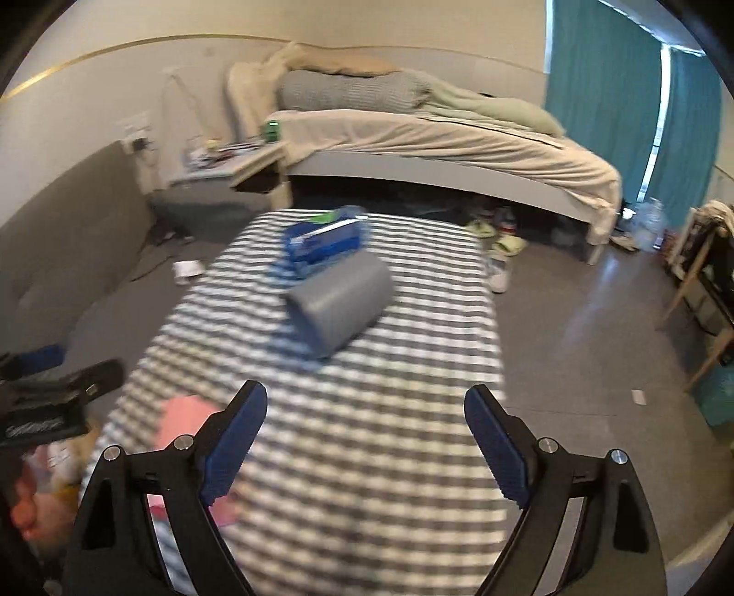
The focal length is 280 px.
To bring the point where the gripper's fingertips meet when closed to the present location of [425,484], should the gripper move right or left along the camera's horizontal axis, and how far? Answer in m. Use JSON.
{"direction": "right", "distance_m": 0.045}

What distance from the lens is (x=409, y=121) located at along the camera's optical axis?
1.128 m

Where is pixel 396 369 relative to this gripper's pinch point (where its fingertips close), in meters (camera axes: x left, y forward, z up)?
(-0.028, 0.137, -0.023)

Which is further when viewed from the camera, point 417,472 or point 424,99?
point 424,99

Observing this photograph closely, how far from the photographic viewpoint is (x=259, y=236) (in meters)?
0.440

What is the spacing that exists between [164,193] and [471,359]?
1.121 metres

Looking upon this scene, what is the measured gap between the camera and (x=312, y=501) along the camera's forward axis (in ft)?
0.579

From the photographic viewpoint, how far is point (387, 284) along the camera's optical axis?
278mm

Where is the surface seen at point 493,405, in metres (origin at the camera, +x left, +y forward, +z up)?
(-0.044, 0.086, -0.034)

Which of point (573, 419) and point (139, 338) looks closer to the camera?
point (139, 338)

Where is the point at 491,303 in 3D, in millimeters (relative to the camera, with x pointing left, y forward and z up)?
(-156, 330, 6)

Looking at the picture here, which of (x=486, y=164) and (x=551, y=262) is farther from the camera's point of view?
(x=551, y=262)

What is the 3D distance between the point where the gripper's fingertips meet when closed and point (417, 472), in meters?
0.121

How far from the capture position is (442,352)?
11.00 inches

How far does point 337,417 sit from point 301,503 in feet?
0.271

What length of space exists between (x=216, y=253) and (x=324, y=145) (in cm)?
88.5

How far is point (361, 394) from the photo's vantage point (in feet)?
0.811

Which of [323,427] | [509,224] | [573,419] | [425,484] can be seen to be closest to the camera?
[425,484]

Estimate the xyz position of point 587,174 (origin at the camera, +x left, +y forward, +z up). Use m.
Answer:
(-1.108, 0.970, 0.667)

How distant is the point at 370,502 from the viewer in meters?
0.178

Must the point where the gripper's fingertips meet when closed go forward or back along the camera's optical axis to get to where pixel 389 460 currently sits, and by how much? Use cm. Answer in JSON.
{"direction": "forward", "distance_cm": 7.4}

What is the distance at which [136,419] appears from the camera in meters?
0.205

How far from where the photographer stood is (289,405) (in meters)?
0.238

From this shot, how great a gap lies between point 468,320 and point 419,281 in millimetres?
84

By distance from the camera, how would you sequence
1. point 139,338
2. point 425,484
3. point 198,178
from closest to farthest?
point 425,484, point 139,338, point 198,178

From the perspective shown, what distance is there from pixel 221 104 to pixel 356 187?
1.034 meters

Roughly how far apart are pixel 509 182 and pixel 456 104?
2.382 feet
